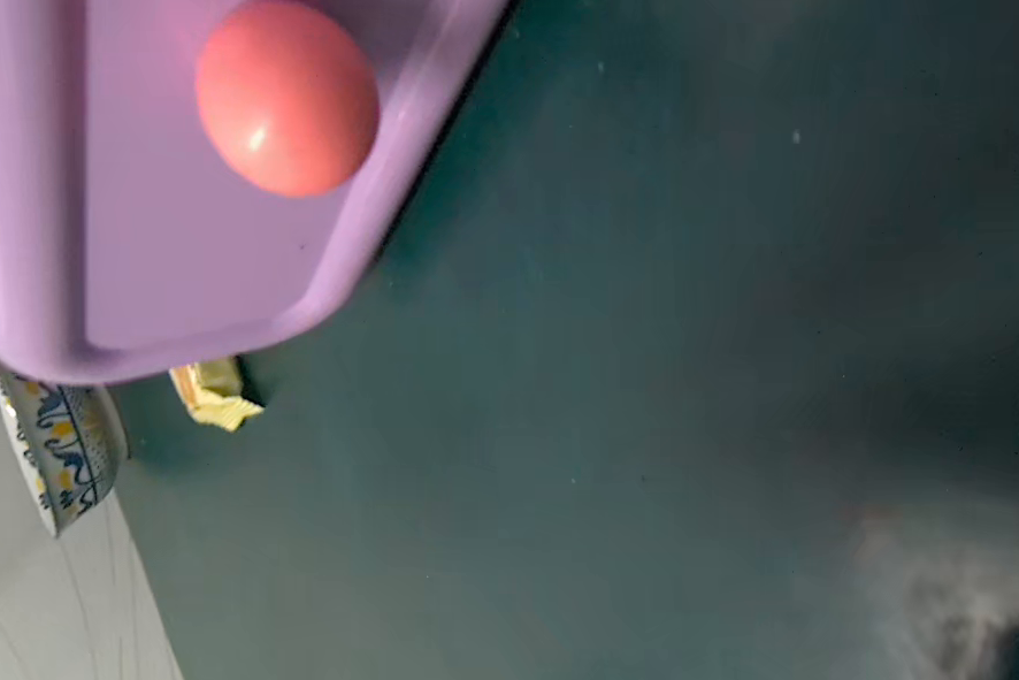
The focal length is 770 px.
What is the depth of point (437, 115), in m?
0.14
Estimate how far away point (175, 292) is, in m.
0.15
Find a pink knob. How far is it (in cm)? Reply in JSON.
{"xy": [289, 98], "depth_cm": 10.0}
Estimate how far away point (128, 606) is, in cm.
60.3
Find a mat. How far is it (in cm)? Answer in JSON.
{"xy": [661, 604], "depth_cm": 14.3}
